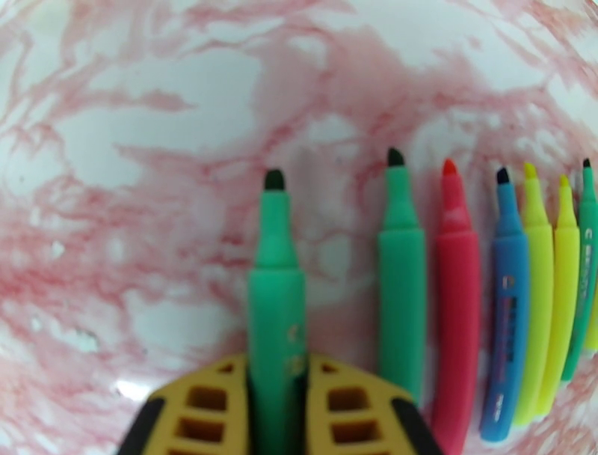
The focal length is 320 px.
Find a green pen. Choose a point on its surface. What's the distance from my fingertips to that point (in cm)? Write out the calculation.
Where the fingertips would meet: at (290, 372), depth: about 9.0 cm
Green pen: at (275, 299), depth: about 7.5 cm
Ahead = object depth - fingertip depth = 7.5 - 9.0 = -1.5 cm
Right of the fingertips: about -0.4 cm
Down from the fingertips: about -2.9 cm
Straight-line distance = sqrt(ahead^2 + right^2 + down^2) = sqrt((-1.5)^2 + (-0.4)^2 + (-2.9)^2) = 3.3 cm
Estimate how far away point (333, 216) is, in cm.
10.1
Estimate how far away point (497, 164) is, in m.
0.105
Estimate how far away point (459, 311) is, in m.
0.088
